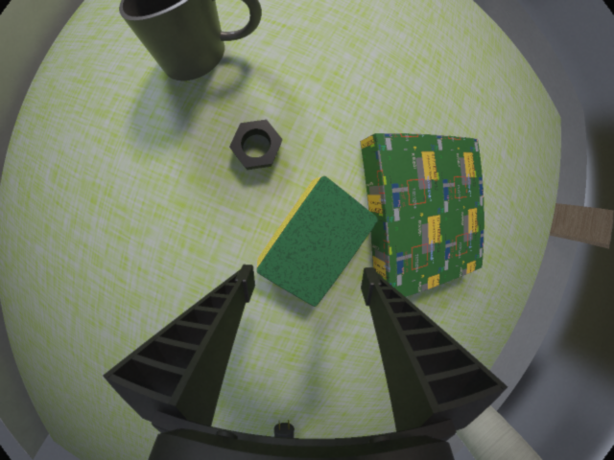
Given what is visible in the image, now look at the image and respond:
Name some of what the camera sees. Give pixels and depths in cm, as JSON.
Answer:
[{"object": "plug", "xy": [284, 429], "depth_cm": 23.6}, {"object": "sponge", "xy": [316, 241], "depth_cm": 18.1}, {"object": "nut", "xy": [255, 130], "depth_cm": 18.2}, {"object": "box", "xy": [424, 208], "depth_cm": 19.8}, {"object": "mug", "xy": [184, 33], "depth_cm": 10.7}]

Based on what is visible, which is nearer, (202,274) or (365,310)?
(202,274)

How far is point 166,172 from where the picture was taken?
184 mm

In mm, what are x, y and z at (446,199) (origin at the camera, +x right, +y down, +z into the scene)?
(139, -30, 202)

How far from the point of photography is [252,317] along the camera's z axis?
219mm

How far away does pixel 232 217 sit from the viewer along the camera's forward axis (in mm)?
202

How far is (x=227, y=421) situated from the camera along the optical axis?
0.23 m

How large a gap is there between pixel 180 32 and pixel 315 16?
0.16 metres

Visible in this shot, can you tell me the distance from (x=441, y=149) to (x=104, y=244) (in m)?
0.36

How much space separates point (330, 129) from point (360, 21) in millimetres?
157

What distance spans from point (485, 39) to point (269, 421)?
0.72 metres

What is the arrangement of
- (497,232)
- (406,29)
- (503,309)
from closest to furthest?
1. (406,29)
2. (497,232)
3. (503,309)

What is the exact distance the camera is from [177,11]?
0.08 m

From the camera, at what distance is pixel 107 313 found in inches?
7.39

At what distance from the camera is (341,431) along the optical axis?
27.6 cm

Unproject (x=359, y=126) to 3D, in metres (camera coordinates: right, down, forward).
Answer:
(0.052, -0.102, 0.211)

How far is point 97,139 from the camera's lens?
161mm

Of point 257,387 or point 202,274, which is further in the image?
point 257,387
